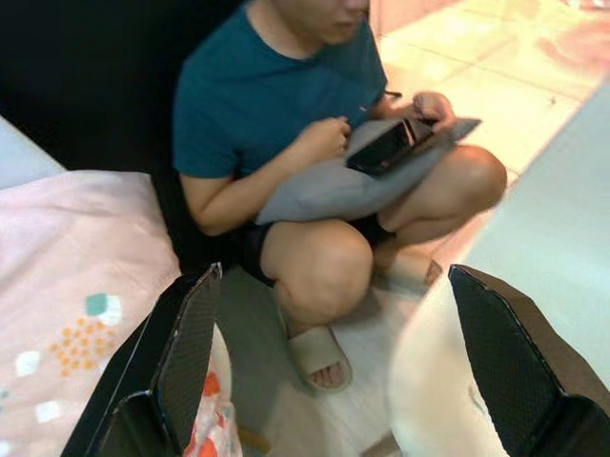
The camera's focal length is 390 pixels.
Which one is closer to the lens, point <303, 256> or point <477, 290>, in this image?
Point <477, 290>.

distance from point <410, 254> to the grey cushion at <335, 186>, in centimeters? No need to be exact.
52 cm.

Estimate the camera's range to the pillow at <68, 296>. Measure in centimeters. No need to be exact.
41 cm.

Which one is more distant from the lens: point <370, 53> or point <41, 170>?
Point <370, 53>.

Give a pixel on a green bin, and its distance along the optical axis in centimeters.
No green bin in this image.

